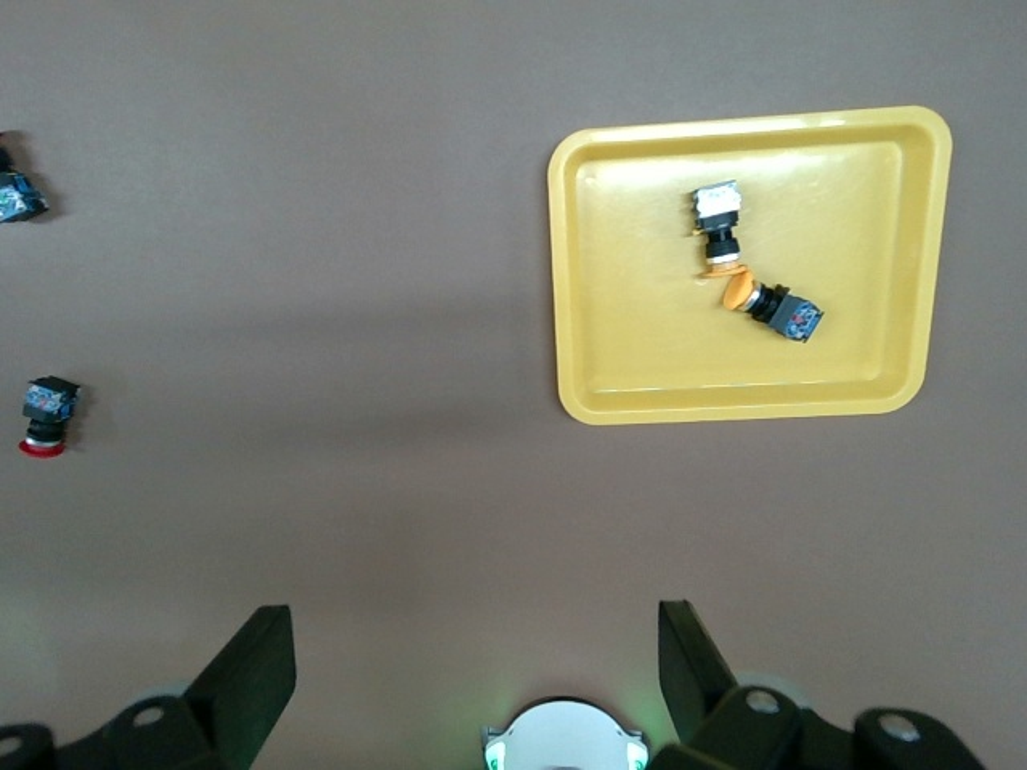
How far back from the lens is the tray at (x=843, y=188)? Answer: 54.4 centimetres
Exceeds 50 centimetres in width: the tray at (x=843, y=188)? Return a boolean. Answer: false
